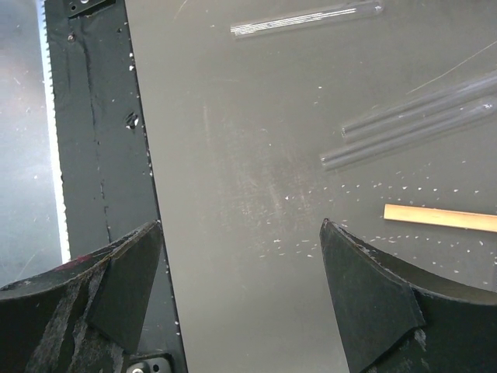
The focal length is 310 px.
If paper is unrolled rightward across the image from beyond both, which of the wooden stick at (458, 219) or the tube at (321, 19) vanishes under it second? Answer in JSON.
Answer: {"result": "the wooden stick"}
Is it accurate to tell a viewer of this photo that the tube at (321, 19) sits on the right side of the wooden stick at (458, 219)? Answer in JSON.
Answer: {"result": "no"}
